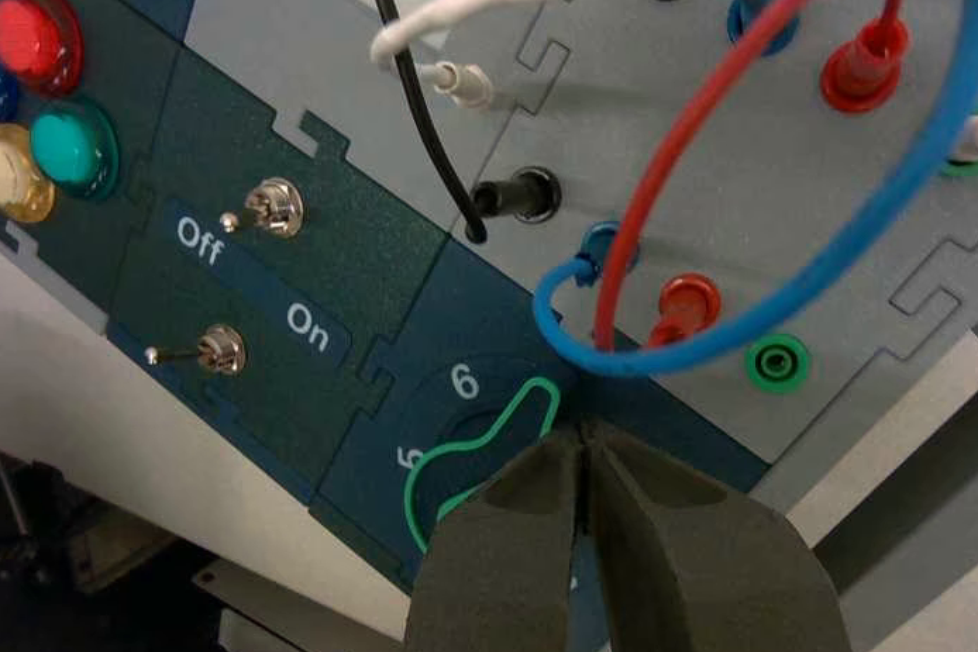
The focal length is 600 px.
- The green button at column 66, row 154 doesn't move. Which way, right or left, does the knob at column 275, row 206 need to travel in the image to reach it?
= left
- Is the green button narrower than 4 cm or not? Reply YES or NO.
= YES
